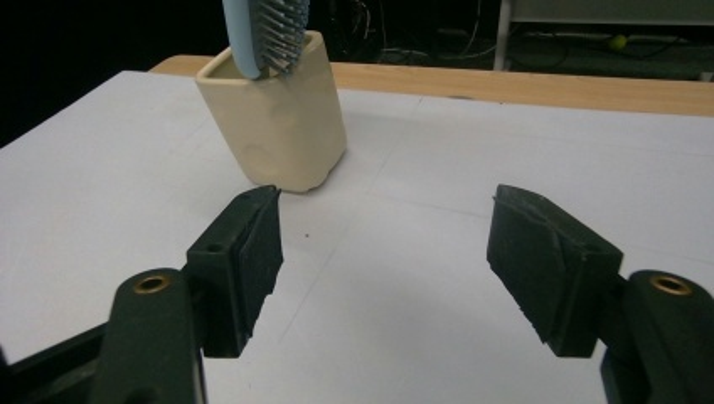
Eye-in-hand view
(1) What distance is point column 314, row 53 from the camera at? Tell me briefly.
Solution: Point column 314, row 53 sits 26.1 cm from the camera.
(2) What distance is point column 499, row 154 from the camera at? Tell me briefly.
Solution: From the lens, point column 499, row 154 is about 30.6 cm away.
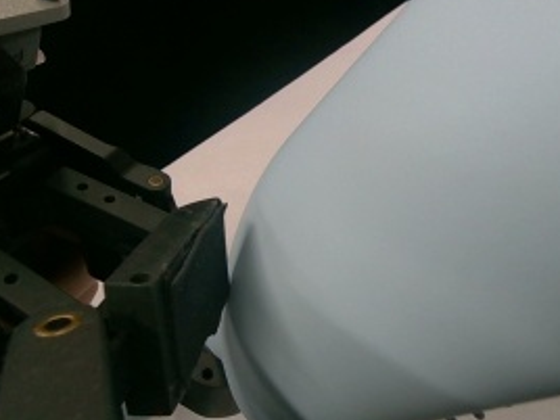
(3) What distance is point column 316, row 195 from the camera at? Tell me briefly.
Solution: Point column 316, row 195 sits 7.5 cm from the camera.
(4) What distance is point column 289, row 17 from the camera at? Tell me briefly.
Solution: From the lens, point column 289, row 17 is about 117.8 cm away.
